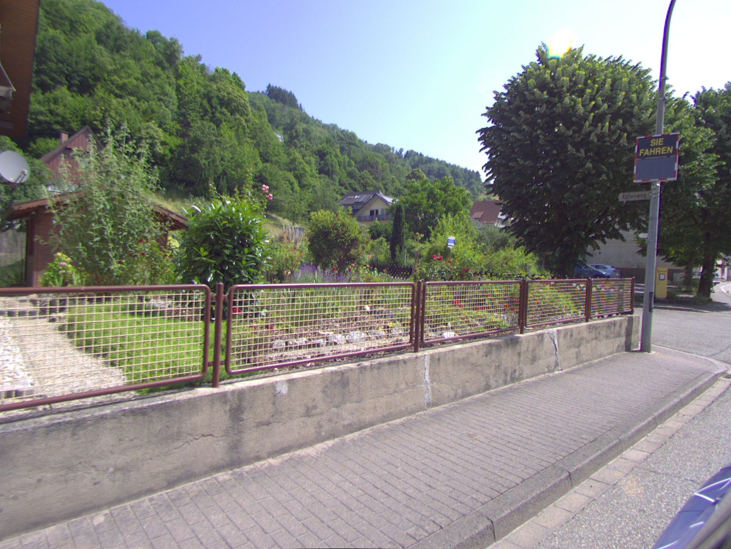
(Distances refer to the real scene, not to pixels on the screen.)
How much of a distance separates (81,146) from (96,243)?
1.59 meters

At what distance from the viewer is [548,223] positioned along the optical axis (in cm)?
1921

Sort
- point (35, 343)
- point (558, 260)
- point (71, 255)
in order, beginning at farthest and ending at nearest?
1. point (558, 260)
2. point (71, 255)
3. point (35, 343)

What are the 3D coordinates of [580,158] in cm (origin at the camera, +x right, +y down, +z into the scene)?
(786, -410, 1697)

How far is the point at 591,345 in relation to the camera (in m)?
7.09

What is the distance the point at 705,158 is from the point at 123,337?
19573 mm

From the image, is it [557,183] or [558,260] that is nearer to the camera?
[557,183]

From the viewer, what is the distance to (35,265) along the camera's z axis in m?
12.0

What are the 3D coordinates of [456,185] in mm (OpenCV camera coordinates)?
(12000, -11414, 60613)

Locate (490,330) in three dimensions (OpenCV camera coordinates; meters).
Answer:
(1.44, 0.61, 5.30)

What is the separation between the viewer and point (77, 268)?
719 centimetres

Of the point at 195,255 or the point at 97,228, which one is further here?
the point at 97,228

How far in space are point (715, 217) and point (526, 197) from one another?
8293 mm

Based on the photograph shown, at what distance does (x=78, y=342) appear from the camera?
180 inches

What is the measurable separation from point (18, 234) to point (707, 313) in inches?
926

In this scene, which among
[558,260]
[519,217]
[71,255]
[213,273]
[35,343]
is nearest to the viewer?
[35,343]

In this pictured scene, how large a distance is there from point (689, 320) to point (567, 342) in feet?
31.6

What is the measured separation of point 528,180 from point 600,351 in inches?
469

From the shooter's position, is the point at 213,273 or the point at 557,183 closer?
the point at 213,273

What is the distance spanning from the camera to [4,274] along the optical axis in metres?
14.7

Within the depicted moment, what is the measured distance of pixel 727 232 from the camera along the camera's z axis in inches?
835

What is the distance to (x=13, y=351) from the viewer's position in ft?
13.1

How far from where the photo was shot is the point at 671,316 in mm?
14584
